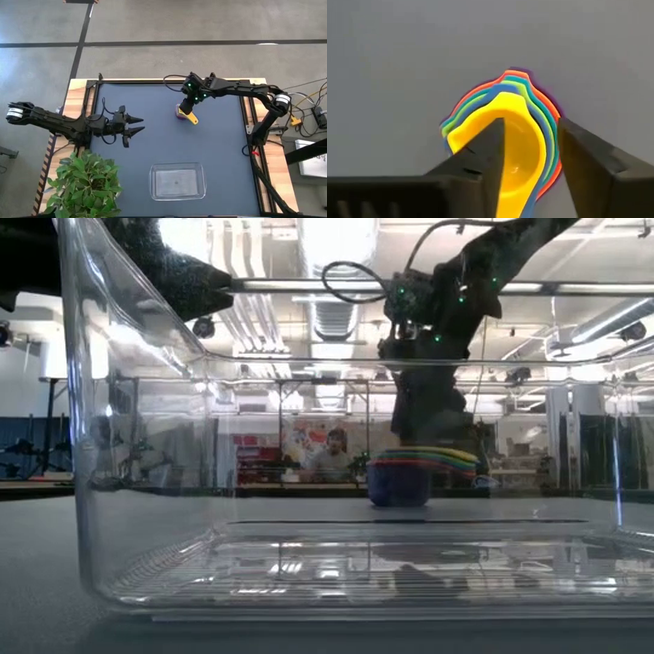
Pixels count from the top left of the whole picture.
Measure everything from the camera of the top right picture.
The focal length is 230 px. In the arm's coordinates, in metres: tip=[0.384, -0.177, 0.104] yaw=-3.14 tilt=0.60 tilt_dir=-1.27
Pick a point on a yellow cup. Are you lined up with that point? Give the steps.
Yellow cup: pixel (516, 142)
Where the gripper would land if lowered vertically: (542, 134)
Error right in the image ~ -0.018 m
Error up in the image ~ -0.005 m
Image right, in the arm's axes = (cos(yaw), sin(yaw)) = (cos(-3.14), sin(-3.14)) = (-1.000, -0.002)
Image up, in the arm's axes = (-sin(yaw), cos(yaw)) = (0.002, -1.000)
Move = error right * image right + error up * image up = -0.018 * (-1.000, -0.002) + (-0.005) * (0.002, -1.000) = (0.018, 0.005) m
Goal = tip + move = (0.384, -0.177) + (0.018, 0.005) = (0.402, -0.172) m
Length of the move = sqrt(0.018**2 + 0.005**2) = 0.019 m
Lined up (within 0.02 m)? 0.019 < 0.02, so yes
